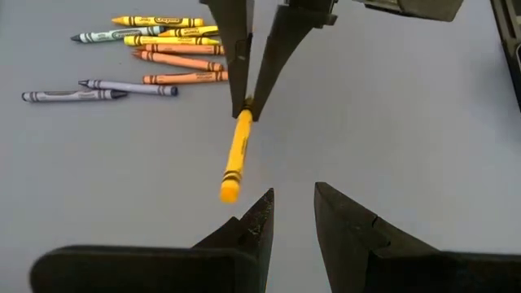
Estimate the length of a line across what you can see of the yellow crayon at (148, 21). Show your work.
True span ≈ 9.3 cm
Endpoints: (111, 20), (203, 23)
Span in pixels = √((203 − 111)² + (23 − 20)²) = 92 px
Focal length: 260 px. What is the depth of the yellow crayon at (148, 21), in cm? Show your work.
Distance = focal length × true span ÷ span in pixels = 260 × 9.3 ÷ 92 = 26.3 cm
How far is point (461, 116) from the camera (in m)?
0.239
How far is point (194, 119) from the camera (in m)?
0.236
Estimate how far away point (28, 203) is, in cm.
21.3
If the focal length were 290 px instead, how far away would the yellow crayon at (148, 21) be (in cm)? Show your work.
Distance = focal length × true span ÷ span in pixels = 290 × 9.3 ÷ 92 = 29.3 cm
